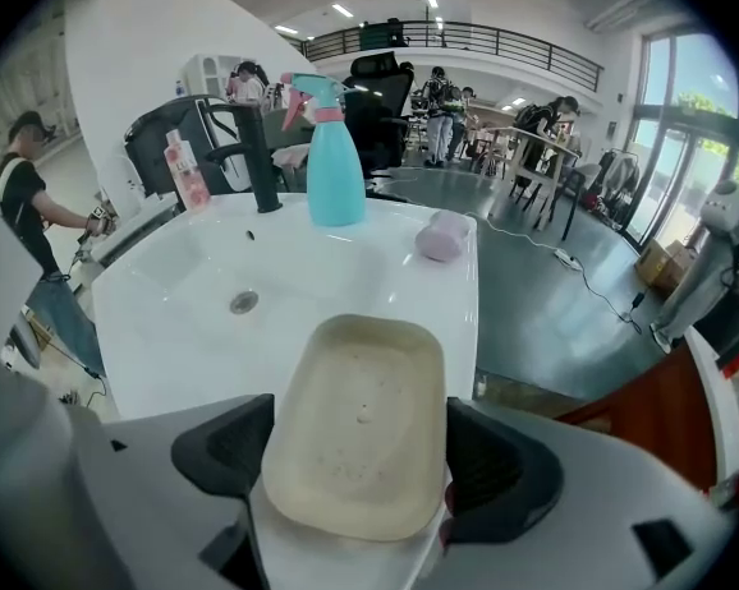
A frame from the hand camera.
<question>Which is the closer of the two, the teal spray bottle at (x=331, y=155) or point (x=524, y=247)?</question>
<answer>The teal spray bottle at (x=331, y=155).</answer>
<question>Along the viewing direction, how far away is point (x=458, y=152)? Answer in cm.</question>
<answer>344.4 cm.</answer>
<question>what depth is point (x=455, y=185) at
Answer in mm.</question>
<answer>2043 mm.</answer>
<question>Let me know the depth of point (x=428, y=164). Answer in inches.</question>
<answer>111.7 in.</answer>
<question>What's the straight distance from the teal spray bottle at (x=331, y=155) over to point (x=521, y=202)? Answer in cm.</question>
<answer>266.7 cm.</answer>
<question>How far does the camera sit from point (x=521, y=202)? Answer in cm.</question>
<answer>187.4 cm.</answer>
